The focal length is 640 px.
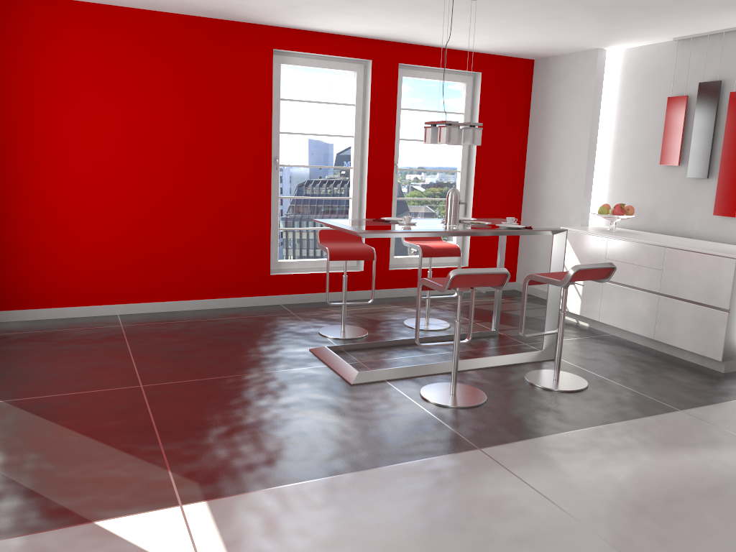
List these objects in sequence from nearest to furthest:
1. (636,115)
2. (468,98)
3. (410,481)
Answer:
1. (410,481)
2. (636,115)
3. (468,98)

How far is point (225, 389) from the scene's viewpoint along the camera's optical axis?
13.1 ft

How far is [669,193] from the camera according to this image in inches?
228

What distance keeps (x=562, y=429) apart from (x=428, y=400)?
0.80 m

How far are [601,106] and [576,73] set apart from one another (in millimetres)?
429

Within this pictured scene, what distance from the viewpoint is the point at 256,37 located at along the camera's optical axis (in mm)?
5743

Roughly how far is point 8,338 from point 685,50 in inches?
239

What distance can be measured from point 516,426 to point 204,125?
381 centimetres

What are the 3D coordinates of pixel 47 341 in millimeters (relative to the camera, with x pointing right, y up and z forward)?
(-2416, -495, 4798)

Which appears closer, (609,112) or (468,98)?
(609,112)

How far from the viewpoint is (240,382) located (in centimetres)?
411

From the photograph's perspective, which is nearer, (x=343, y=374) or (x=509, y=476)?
(x=509, y=476)

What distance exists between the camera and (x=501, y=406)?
3.89 meters

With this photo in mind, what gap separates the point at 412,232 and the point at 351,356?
115 cm

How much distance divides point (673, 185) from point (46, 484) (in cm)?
540

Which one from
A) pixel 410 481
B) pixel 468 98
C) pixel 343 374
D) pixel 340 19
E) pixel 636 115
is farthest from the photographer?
pixel 468 98

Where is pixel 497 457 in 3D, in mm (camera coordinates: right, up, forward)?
(653, -914, 3209)

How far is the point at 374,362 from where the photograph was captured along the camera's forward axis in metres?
4.62

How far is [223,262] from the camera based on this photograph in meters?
5.99

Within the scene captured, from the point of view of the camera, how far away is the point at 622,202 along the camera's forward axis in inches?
248

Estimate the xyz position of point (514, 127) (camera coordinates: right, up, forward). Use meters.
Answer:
(1.64, 1.66, 7.11)

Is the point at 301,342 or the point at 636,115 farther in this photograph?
the point at 636,115

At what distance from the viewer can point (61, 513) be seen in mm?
2566
